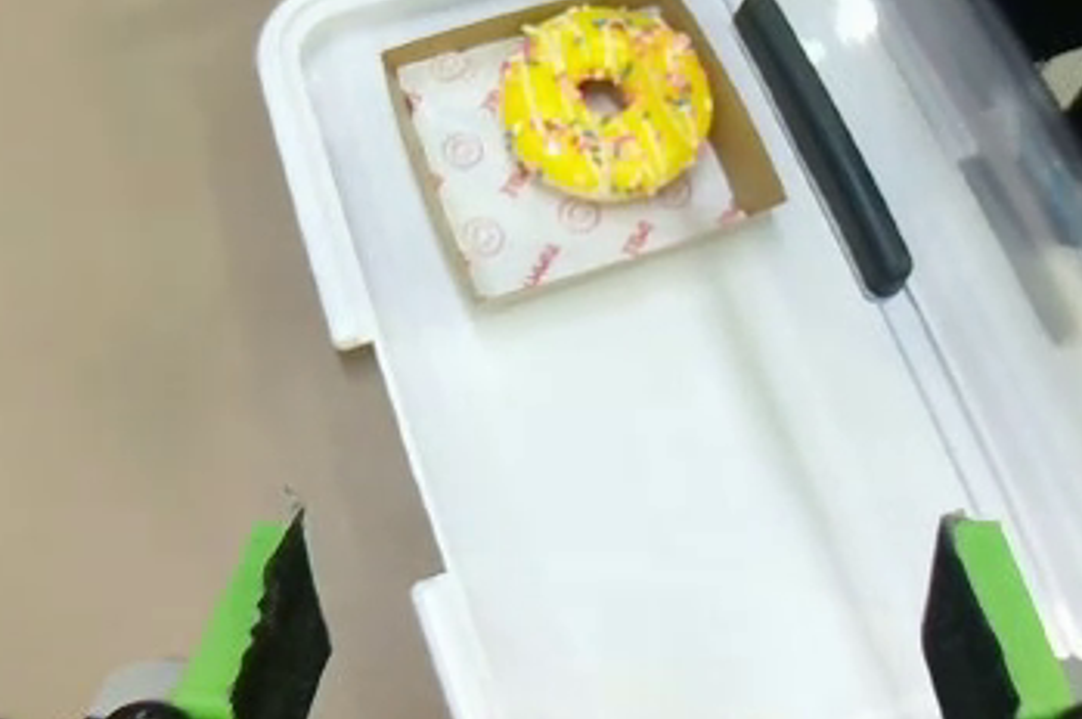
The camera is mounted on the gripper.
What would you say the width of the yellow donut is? 0.093m
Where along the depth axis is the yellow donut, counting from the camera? 0.481m
